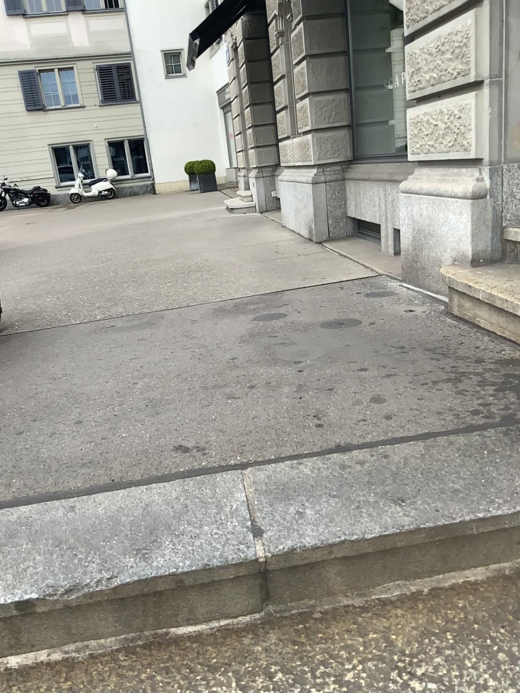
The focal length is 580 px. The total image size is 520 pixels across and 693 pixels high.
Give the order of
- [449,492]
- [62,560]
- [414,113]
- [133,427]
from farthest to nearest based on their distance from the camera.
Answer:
[414,113]
[133,427]
[449,492]
[62,560]

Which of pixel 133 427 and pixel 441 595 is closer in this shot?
pixel 441 595

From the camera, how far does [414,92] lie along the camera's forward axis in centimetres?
308

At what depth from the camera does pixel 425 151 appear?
9.80ft

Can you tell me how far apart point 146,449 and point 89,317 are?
235cm

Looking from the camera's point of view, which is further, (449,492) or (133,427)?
(133,427)

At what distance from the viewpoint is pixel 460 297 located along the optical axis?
2.58 metres

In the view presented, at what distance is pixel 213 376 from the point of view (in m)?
2.22

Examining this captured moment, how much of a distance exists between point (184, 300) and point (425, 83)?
1950 millimetres

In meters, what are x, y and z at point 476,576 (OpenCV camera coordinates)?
(0.47, 0.51, 1.23)

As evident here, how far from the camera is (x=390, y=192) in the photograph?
4176 millimetres

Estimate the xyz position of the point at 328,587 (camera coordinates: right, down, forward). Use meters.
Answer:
(0.15, 0.52, 1.21)

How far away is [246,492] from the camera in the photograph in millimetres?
1347

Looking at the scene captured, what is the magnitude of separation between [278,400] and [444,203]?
5.09 ft

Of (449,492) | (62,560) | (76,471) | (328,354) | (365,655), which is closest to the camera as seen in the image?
(365,655)

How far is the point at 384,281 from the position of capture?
3688 mm

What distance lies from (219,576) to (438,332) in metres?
1.59

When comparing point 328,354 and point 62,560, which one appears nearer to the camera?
point 62,560

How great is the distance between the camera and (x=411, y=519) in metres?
1.19

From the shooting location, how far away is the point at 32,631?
1.16 m

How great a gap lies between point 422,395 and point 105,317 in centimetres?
245

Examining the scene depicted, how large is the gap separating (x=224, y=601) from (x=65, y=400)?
118 cm

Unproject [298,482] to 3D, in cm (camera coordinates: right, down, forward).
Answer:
(9, 34, 136)
